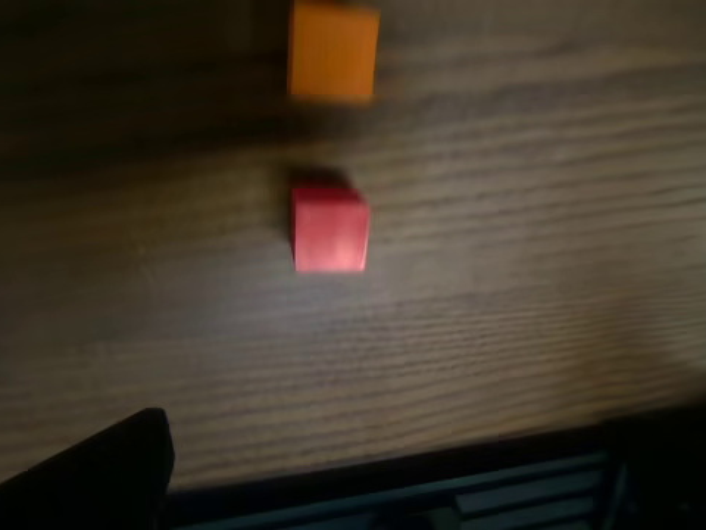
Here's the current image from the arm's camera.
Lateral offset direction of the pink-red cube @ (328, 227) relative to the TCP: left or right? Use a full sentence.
The pink-red cube @ (328, 227) is positioned to the gripper's left.

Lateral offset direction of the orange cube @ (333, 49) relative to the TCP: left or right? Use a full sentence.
The orange cube @ (333, 49) is positioned to the gripper's left.

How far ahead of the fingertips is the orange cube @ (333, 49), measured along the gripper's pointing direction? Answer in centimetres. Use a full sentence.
To be level with the orange cube @ (333, 49), the gripper must still advance 8.8 centimetres.

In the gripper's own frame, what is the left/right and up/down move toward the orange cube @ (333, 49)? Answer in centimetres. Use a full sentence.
The sideways and vertical offset from the gripper's axis to the orange cube @ (333, 49) is 2.5 centimetres to the left and 6.9 centimetres up.

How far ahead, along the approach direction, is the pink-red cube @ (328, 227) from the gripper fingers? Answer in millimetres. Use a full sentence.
Along the tool axis, the pink-red cube @ (328, 227) sits beyond the tool tip by 81 millimetres.

